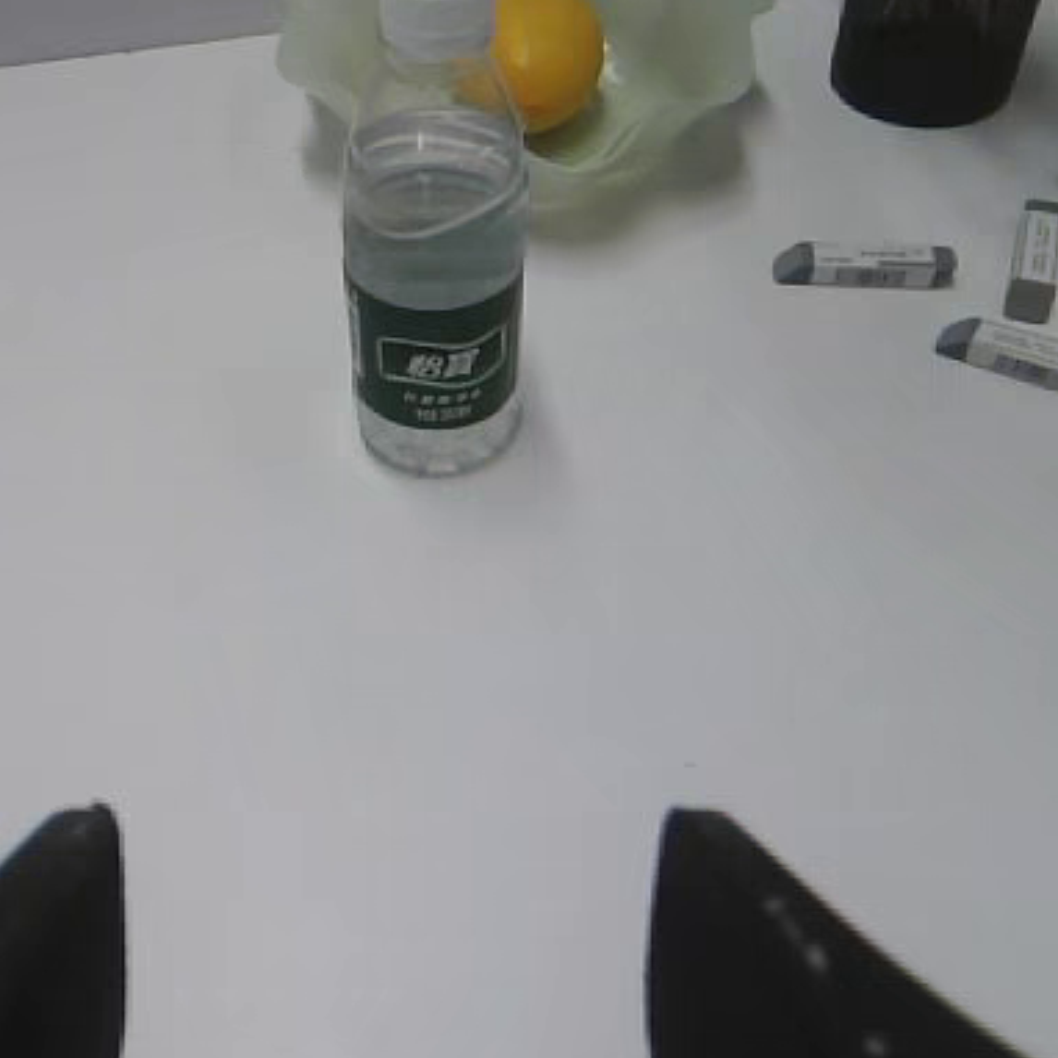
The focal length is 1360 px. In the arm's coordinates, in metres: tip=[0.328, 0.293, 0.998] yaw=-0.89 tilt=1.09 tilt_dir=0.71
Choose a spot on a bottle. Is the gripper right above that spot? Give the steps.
Bottle: at (436, 261)
Going straight down, the gripper lands: below the picture
Offset right in the picture ≈ 0.014 m
Offset up in the picture ≈ 0.284 m
Picture right, in the arm's axes = (cos(yaw), sin(yaw)) = (cos(-0.89), sin(-0.89)) = (0.629, -0.777)
Picture up, in the arm's axes = (-sin(yaw), cos(yaw)) = (0.777, 0.629)
Move = offset right · picture right + offset up · picture up = 0.014 · (0.629, -0.777) + 0.284 · (0.777, 0.629) = (0.229, 0.168) m
Goal = tip + move = (0.328, 0.293) + (0.229, 0.168) = (0.557, 0.461) m
Distance to move = √(0.229² + 0.168²) = 0.284 m
Lined up (within 0.02 m)? 0.284 ≥ 0.02, so no
